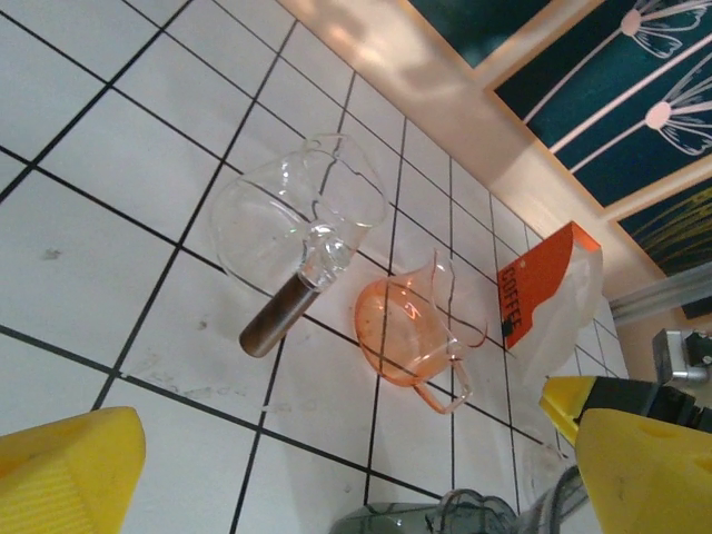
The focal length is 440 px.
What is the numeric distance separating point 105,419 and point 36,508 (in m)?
0.020

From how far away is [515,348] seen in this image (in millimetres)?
546

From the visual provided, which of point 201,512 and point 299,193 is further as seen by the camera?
point 299,193

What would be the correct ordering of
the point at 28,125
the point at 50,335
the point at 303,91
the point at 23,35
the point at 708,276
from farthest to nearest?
the point at 708,276, the point at 303,91, the point at 23,35, the point at 28,125, the point at 50,335

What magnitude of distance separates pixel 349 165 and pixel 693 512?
0.465 meters

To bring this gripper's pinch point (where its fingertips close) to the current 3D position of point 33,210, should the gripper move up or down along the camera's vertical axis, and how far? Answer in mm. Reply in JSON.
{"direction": "up", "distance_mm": 70}

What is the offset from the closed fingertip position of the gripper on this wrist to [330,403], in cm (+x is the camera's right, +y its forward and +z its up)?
(-1.9, 25.1, -7.1)

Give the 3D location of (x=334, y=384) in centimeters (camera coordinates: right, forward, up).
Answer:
(-1.6, 35.5, -9.2)

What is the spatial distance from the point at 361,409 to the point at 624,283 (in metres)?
0.758

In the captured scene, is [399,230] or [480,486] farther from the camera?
[399,230]

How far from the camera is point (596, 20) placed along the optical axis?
0.529 meters

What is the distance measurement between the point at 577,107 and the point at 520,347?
35.3cm

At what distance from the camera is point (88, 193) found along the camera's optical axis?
0.289m

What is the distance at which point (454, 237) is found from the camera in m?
0.589

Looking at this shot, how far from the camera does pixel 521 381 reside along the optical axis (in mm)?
546

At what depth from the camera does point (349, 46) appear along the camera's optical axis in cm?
58.5

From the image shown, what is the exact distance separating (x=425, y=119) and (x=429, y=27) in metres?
0.131

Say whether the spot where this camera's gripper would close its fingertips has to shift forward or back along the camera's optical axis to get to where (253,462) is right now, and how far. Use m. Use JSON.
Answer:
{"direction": "forward", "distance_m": 0.191}

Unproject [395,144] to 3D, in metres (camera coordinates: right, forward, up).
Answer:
(0.056, 0.595, 0.170)

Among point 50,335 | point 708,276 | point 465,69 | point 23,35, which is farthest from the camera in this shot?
point 708,276

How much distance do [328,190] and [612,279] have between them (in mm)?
698

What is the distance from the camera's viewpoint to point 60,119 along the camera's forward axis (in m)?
0.298

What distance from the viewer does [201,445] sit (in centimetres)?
26.8

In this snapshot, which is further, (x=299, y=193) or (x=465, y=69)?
(x=465, y=69)

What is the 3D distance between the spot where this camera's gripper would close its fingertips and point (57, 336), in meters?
0.223

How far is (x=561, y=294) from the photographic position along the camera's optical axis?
50.1cm

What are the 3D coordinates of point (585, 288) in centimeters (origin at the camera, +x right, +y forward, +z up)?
(27.3, 51.4, -2.2)
